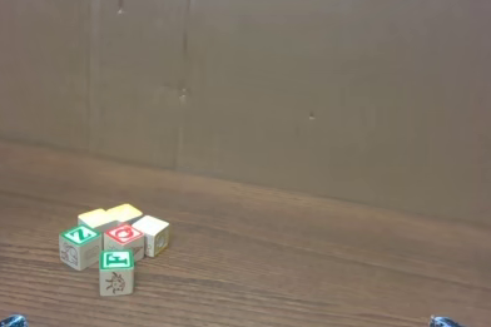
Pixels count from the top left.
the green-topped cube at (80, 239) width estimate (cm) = 4.0
